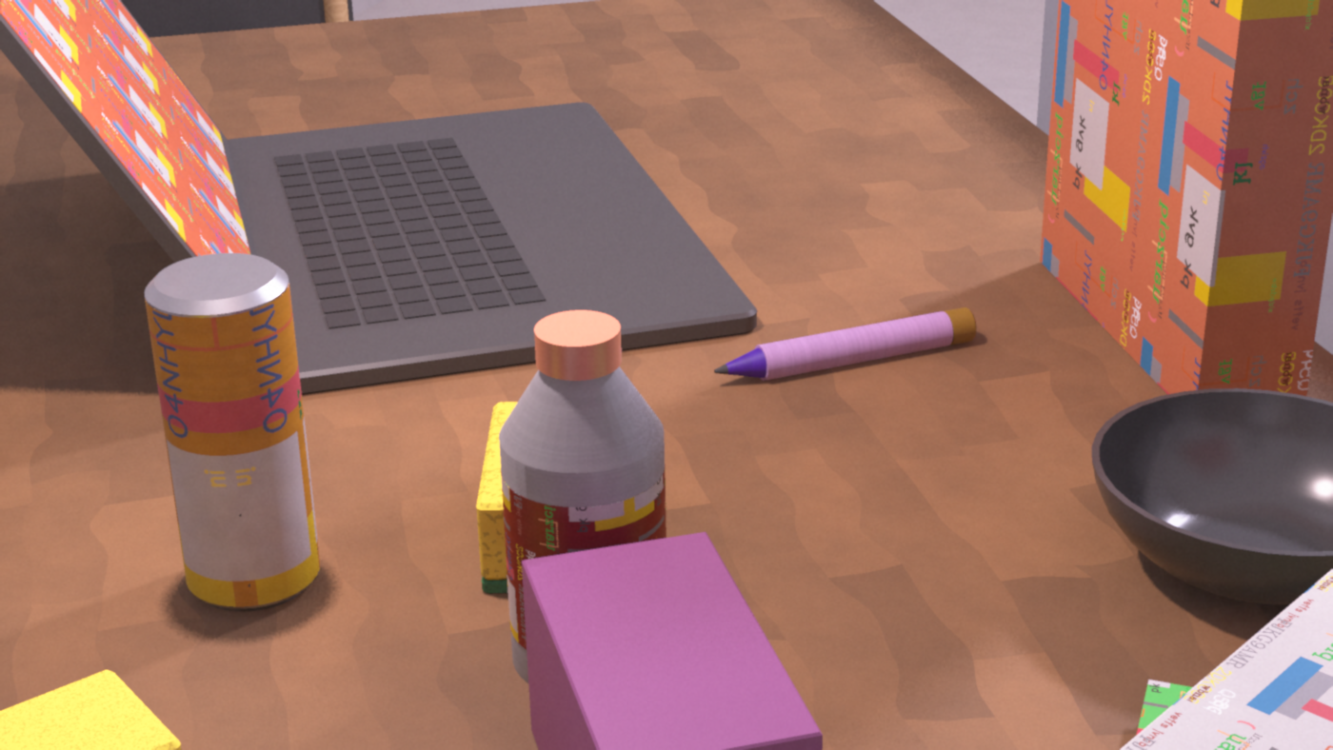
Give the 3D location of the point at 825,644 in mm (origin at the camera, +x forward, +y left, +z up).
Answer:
(747, -60, -102)

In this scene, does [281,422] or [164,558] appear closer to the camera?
[281,422]

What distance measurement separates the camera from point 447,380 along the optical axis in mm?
957

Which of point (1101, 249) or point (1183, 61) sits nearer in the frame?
point (1183, 61)

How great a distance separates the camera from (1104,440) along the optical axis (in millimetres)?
803

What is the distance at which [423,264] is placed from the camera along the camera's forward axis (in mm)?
1054

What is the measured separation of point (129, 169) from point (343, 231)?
222 millimetres

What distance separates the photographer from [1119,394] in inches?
36.67

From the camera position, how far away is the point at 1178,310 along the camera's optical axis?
35.74 inches

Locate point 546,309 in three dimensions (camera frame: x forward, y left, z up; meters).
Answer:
(1.001, 0.061, 0.033)

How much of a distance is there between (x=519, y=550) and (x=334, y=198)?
1.615 feet

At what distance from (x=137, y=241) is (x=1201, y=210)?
595 mm

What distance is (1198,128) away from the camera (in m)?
0.868

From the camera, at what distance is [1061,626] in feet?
2.480

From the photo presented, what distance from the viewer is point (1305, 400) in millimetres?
827

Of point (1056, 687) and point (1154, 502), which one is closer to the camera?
point (1056, 687)

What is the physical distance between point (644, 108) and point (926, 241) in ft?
0.955
